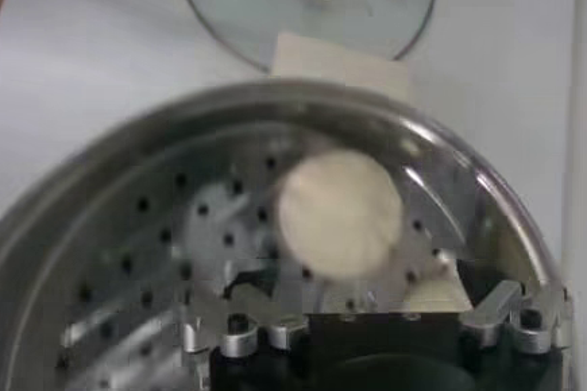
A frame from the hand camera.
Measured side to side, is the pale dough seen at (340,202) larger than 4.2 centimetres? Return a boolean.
true
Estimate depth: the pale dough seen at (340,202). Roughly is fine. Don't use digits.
twenty-five centimetres
